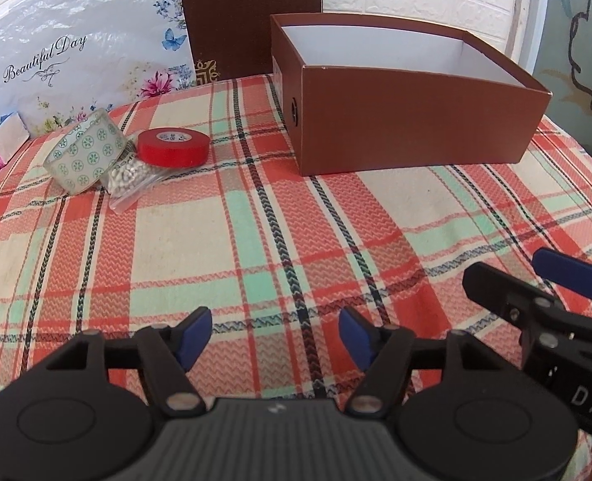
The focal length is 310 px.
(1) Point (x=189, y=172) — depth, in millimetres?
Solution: 278 mm
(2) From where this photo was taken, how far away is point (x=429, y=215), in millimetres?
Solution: 239 mm
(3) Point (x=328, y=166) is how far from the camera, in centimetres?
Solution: 26.5 cm
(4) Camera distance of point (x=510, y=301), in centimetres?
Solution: 9.8 cm
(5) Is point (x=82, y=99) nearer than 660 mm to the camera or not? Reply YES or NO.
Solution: YES
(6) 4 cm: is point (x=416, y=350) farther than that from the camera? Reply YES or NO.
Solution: YES
